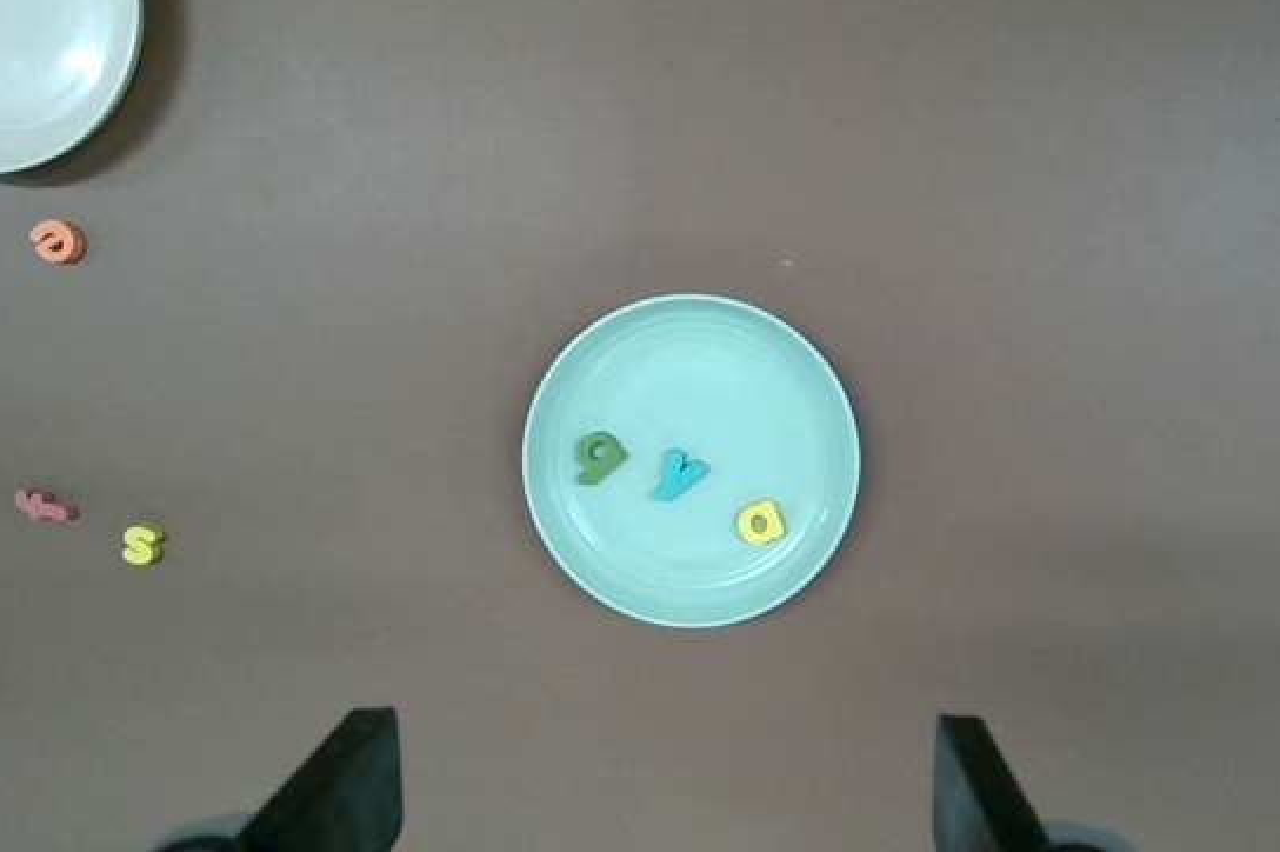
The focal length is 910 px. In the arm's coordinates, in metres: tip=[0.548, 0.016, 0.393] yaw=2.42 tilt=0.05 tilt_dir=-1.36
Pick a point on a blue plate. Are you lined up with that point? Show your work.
Blue plate: at (695, 377)
Going straight down, the gripper lands at: (739, 448)
Error right in the image ≈ -0.025 m
Error up in the image ≈ 0.043 m
Image right, in the arm's axes = (cos(yaw), sin(yaw)) = (cos(2.42), sin(2.42)) = (-0.751, 0.661)
Image up, in the arm's axes = (-sin(yaw), cos(yaw)) = (-0.661, -0.751)
Move = error right × image right + error up × image up = -0.025 × (-0.751, 0.661) + 0.043 × (-0.661, -0.751) = (-0.010, -0.049) m
Target = tip + move = (0.548, 0.016) + (-0.010, -0.049) = (0.538, -0.033) m
Length of the move = √((-0.010)² + (-0.049)²) = 0.050 m
Lined up (within 0.02 m)? 0.050 ≥ 0.02, so no
